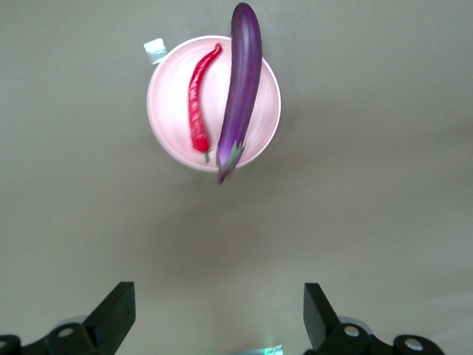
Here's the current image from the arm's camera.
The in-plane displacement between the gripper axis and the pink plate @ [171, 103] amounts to 94 mm to the left and 155 mm up.
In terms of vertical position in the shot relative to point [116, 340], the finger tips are further up.
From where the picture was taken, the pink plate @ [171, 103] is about 440 mm away.
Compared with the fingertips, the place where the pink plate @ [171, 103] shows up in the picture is higher.
